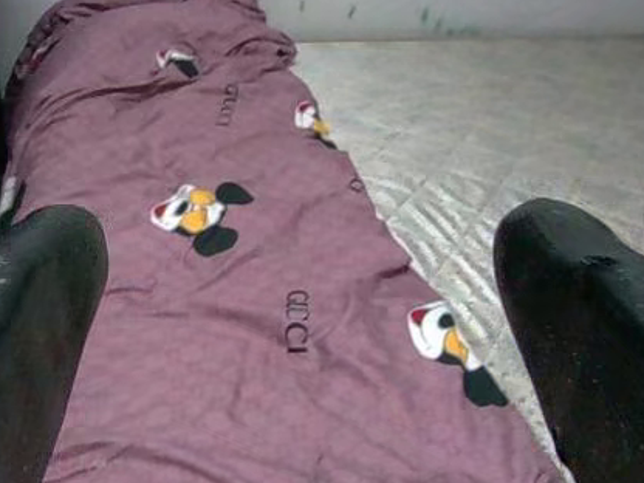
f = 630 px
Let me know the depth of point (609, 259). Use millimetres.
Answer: Approximately 79 millimetres.
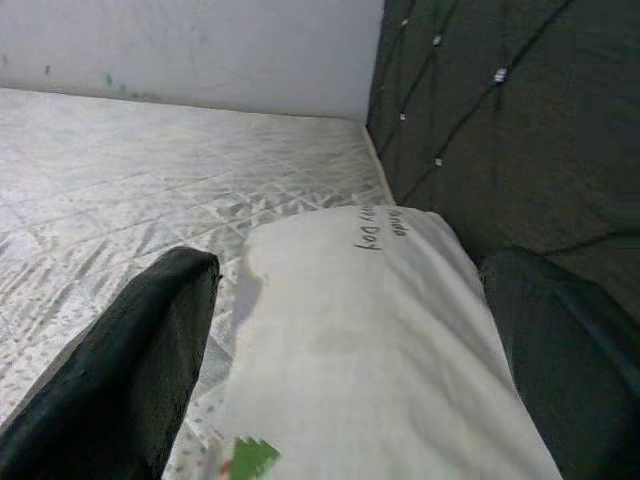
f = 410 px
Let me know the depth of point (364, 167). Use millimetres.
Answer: Approximately 1038 millimetres.
